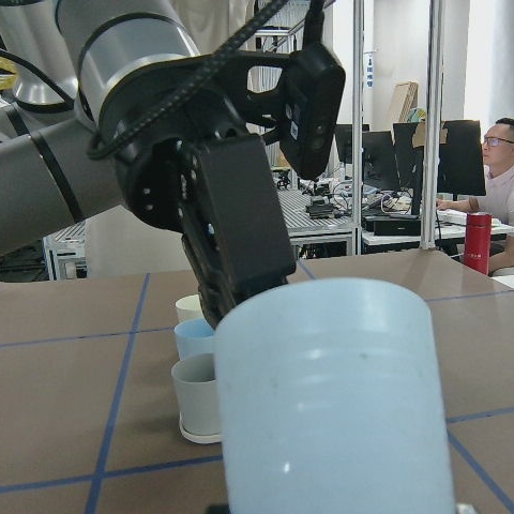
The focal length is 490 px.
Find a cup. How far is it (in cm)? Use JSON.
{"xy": [331, 391], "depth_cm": 12.8}
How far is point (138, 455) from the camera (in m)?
0.569
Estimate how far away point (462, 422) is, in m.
0.613
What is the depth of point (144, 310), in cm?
103.1
